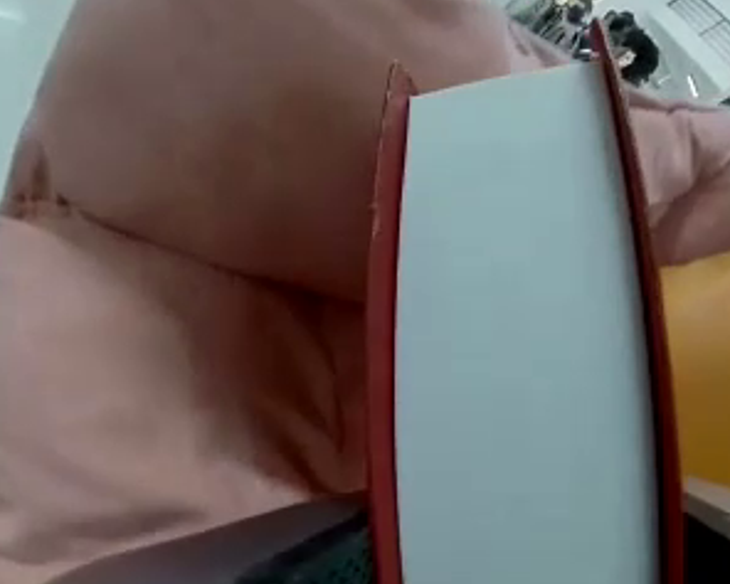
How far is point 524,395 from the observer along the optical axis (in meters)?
0.073

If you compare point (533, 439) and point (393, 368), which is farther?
point (393, 368)

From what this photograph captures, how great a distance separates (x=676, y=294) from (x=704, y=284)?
0.024 metres

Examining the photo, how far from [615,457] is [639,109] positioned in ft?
0.916

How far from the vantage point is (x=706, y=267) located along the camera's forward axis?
0.197 meters

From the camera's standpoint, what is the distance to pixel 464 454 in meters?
0.079

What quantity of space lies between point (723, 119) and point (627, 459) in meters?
0.374

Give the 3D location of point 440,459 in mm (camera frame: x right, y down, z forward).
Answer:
(15, 39, 81)

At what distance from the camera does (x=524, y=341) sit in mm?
76

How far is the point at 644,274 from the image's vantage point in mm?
64

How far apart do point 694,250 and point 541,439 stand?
32.9 cm

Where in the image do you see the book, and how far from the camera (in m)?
[509,407], 0.075 m

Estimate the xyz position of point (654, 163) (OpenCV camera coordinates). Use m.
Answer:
(0.205, -0.102, 0.210)

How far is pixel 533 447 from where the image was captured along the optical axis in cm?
7.0

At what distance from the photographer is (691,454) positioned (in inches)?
6.00

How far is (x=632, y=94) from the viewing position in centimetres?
21.1
